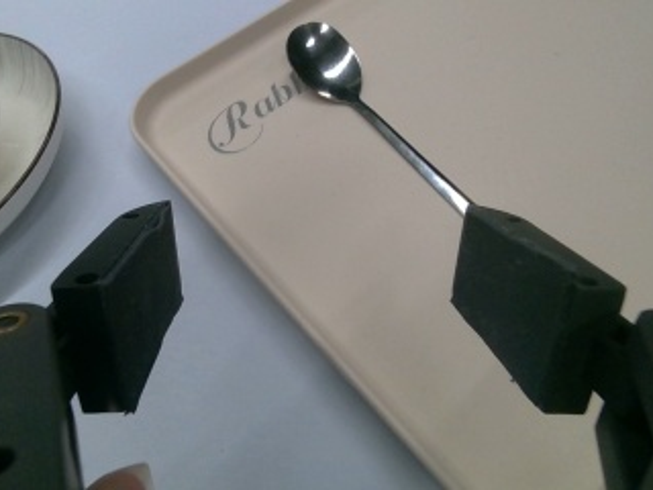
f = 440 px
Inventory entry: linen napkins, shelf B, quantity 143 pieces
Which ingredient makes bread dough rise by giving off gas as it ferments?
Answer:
Yeast
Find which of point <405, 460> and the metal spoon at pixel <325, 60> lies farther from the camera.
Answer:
the metal spoon at pixel <325, 60>
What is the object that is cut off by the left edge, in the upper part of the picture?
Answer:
It looks like a bowl or dish with a dark rim.
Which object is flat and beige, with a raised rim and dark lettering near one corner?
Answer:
It is a tray.
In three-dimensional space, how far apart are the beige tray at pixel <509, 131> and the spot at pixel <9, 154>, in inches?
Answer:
10.0 in
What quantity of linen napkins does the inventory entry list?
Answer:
The entry lists 143 pieces.
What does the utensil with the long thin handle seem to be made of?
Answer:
It seems to be made of shiny metal.
